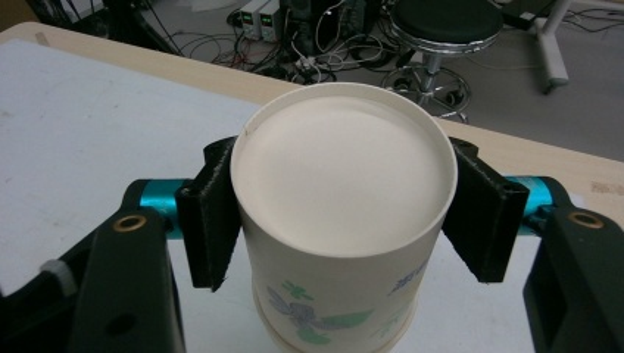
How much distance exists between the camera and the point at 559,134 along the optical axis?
1224mm

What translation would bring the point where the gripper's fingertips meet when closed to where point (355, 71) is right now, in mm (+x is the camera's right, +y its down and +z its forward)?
(195, -498, 1390)

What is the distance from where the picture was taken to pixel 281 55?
1550mm

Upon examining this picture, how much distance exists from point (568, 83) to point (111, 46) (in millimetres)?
1718

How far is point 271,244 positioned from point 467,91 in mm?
1390

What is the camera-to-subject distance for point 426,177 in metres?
0.086

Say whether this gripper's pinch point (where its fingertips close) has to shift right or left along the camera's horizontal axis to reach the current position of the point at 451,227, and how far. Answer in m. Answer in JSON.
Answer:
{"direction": "right", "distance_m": 0.033}

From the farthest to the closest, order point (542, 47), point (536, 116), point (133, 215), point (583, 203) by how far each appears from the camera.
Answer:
point (542, 47)
point (536, 116)
point (583, 203)
point (133, 215)

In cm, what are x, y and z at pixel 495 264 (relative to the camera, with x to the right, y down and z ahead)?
(4.7, 2.3, 8.2)

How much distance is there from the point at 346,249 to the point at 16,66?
59.5 cm

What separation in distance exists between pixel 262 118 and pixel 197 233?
0.131 ft

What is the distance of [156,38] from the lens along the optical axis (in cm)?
131.7

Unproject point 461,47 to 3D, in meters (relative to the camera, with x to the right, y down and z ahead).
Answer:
(0.406, -0.348, 0.864)

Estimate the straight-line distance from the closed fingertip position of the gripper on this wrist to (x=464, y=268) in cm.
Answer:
18.3

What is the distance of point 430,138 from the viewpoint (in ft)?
0.308

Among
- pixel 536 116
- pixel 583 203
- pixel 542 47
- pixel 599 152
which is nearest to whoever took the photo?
pixel 583 203

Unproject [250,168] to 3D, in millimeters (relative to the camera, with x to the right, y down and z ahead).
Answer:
(-17, -2, 89)

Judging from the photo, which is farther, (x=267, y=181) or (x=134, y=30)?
(x=134, y=30)

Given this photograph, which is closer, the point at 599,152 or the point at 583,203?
the point at 583,203

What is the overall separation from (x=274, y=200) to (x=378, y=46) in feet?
5.451

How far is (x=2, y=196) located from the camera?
31.0 cm

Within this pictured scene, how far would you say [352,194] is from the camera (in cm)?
8.4

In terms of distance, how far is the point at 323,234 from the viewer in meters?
0.078

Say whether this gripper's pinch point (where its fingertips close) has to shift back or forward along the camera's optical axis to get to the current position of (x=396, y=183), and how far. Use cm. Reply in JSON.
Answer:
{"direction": "back", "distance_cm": 2.7}

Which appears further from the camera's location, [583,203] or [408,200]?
[583,203]

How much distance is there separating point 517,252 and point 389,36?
1.626 metres

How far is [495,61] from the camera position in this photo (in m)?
1.530
